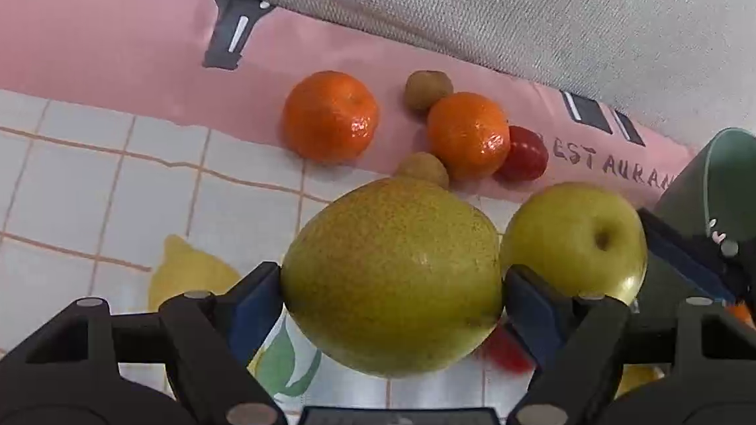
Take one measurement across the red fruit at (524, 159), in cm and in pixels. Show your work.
Actual size ≈ 3.1 cm
Edges: (516, 185), (533, 132)
Apparent size = √((533 - 516)² + (185 - 132)²) = 56 px
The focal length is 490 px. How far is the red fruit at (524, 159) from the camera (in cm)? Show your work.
Depth = focal length × actual size / apparent size = 490 × 3.1 / 56 = 27.1 cm
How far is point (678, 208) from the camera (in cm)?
23.9
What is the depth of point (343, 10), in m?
0.31
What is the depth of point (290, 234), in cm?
21.0
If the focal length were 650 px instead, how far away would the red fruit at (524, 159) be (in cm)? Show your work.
Depth = focal length × actual size / apparent size = 650 × 3.1 / 56 = 36.0 cm
